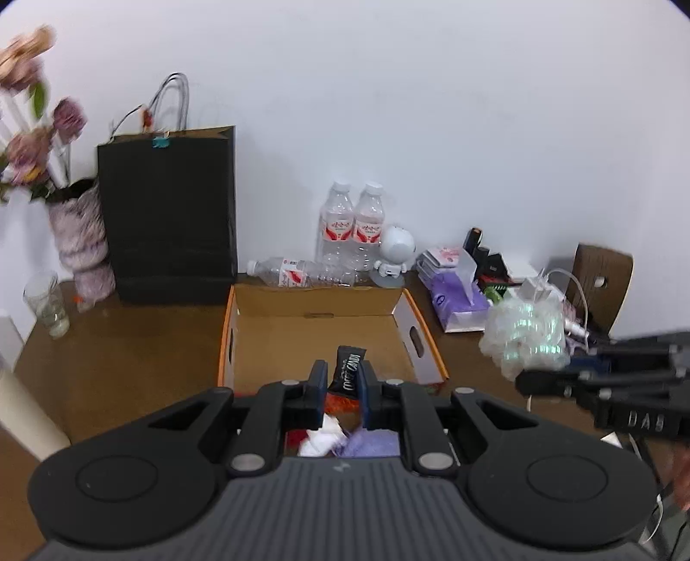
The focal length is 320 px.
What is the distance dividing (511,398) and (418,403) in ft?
1.735

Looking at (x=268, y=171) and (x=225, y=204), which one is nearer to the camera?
(x=225, y=204)

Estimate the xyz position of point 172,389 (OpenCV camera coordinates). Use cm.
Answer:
(-26.0, 15.2, 42.3)

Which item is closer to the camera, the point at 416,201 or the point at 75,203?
the point at 75,203

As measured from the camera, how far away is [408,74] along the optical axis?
0.497 metres

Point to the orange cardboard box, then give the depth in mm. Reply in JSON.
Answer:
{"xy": [319, 332], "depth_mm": 570}

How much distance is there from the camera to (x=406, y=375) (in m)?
0.521

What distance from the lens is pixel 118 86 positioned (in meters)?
0.384

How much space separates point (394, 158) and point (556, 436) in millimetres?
622

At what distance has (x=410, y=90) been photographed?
0.518 metres

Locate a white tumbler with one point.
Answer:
[22, 410]

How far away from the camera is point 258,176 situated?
0.571 metres

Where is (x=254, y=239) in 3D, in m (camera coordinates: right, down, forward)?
(-0.189, -0.105, 0.654)

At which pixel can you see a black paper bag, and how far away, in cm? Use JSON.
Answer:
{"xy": [170, 216], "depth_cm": 46.9}

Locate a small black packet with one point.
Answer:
(347, 367)

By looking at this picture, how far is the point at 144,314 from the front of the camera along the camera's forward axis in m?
0.529

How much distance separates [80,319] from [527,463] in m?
0.704

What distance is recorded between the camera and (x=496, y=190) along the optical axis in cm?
69.5

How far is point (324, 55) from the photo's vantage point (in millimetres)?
452

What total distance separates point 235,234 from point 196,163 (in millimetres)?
213

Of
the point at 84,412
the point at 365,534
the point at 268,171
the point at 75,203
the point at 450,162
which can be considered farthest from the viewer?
the point at 450,162
